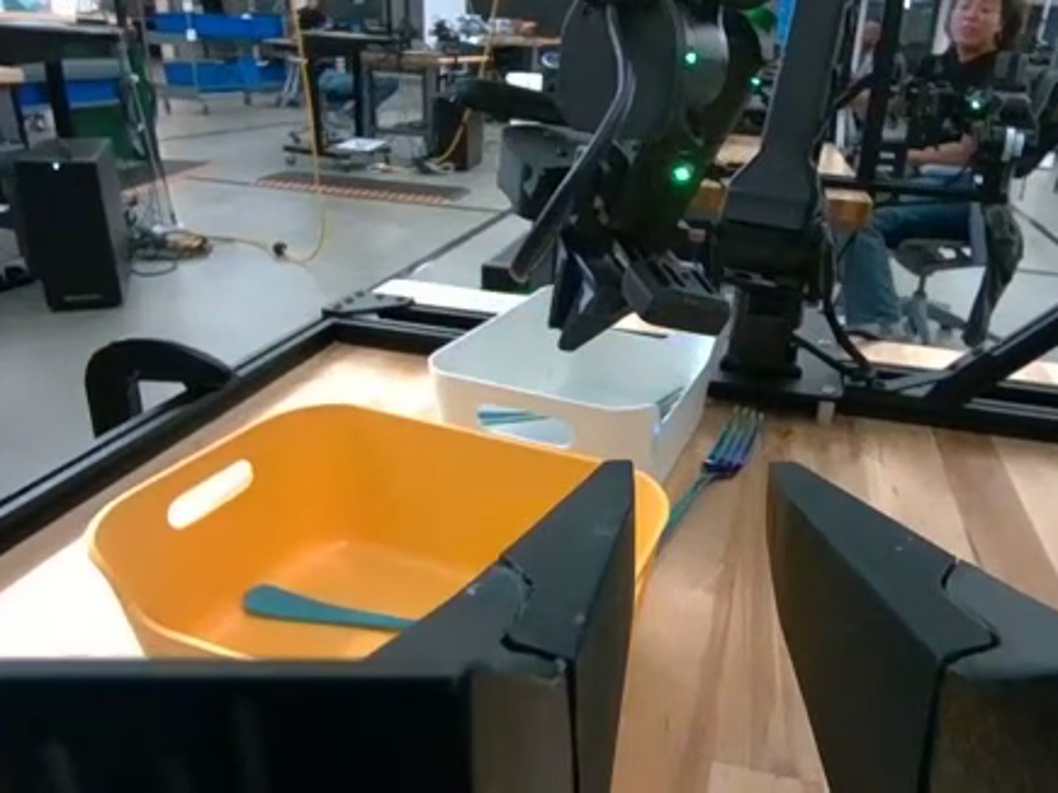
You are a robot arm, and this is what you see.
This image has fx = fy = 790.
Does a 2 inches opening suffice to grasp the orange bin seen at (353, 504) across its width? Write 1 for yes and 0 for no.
0

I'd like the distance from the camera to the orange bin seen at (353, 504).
40.7 centimeters.

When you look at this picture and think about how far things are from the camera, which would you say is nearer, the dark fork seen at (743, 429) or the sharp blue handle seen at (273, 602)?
The sharp blue handle.

